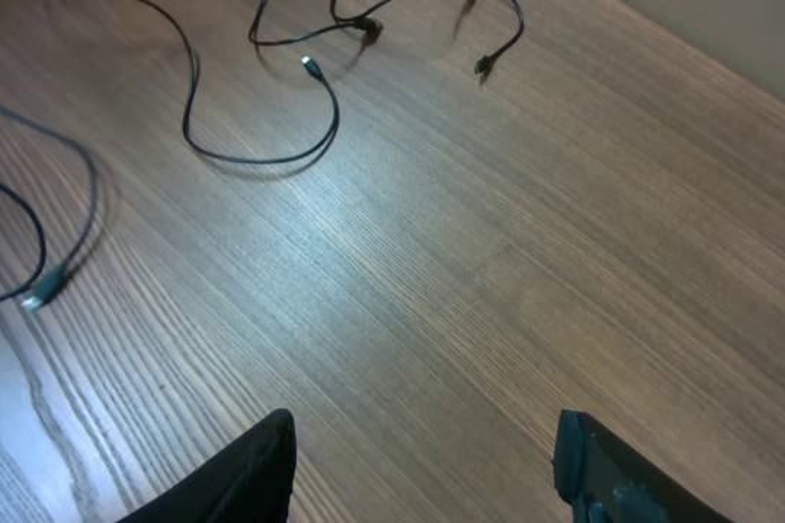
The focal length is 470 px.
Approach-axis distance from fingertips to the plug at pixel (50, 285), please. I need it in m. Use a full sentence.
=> Along where the gripper points, the separation between its tips and the plug at pixel (50, 285) is 0.261 meters.
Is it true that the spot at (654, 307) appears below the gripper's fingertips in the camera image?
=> No.
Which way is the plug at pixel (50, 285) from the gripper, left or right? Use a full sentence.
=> Measured against the claw, the plug at pixel (50, 285) lies left.
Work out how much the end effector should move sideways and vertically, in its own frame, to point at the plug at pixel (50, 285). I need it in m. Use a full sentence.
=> In the end effector's frame, pointing the fingers straight at the plug at pixel (50, 285) calls for a shift of 0.312 meters left and 0.104 meters down.
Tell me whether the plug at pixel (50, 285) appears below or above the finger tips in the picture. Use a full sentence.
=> The plug at pixel (50, 285) appears above the finger tips in the picture.
